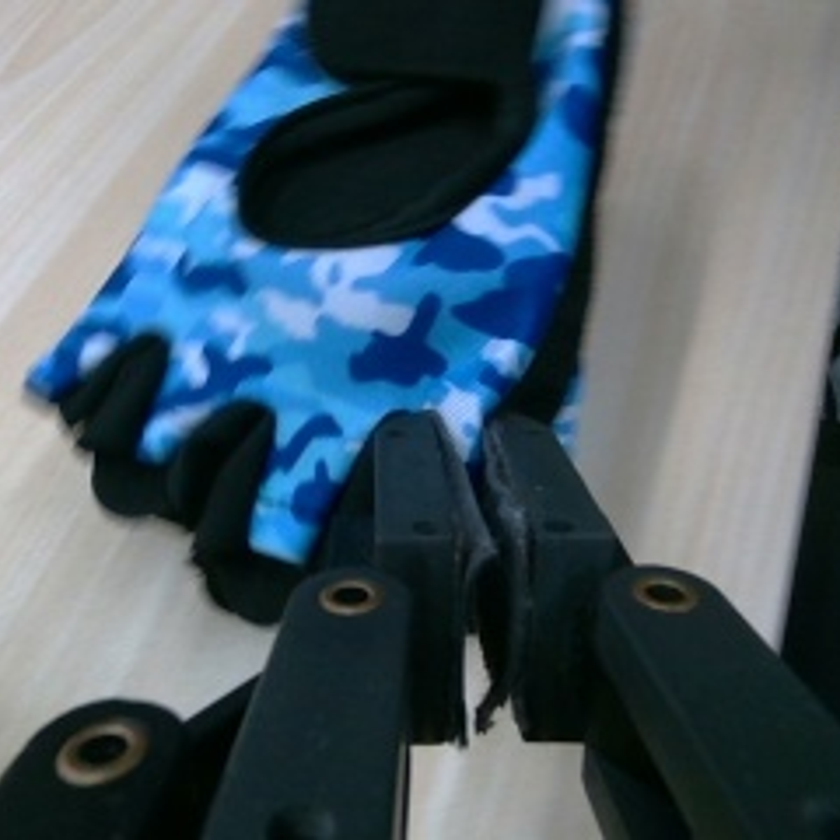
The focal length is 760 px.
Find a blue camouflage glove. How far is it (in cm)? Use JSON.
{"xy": [407, 176], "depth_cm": 12.0}
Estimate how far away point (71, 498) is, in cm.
16.5
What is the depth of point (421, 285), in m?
0.118
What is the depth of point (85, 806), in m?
0.051
